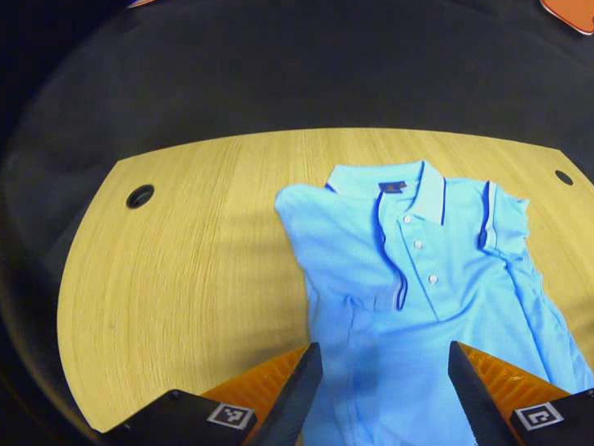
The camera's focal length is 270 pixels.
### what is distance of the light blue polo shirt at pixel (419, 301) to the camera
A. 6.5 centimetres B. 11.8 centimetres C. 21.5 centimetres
C.

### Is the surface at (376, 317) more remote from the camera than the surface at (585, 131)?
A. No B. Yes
A.

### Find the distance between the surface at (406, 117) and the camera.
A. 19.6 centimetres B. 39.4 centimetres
B.

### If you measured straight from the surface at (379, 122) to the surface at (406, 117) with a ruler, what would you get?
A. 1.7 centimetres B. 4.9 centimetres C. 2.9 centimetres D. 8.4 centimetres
B.

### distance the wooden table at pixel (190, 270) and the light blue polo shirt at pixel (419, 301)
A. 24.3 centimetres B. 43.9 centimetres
A.

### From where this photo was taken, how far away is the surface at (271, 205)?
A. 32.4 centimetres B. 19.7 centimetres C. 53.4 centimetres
A.

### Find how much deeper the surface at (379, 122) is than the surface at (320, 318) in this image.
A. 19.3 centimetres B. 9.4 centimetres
A.

